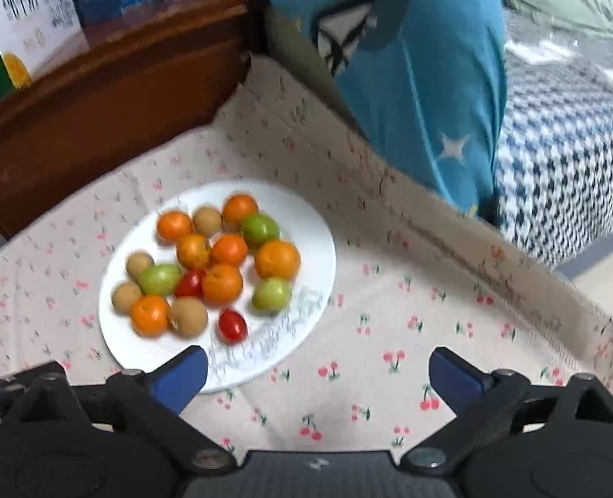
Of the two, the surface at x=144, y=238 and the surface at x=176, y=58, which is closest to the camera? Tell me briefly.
Looks like the surface at x=144, y=238.
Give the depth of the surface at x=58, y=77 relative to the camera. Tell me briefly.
Somewhere near 31.7 cm.
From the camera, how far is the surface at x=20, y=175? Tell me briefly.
It's about 38.3 cm away.
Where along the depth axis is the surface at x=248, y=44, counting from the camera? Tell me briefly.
I'd say 40.6 cm.
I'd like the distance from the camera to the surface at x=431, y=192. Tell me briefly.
Roughly 23.1 cm.
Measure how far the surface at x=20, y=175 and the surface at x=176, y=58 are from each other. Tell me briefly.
Looks like 26.5 cm.
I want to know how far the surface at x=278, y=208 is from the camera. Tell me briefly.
I'd estimate 32.8 cm.
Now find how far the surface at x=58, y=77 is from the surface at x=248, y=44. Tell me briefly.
Around 23.5 cm, point to point.
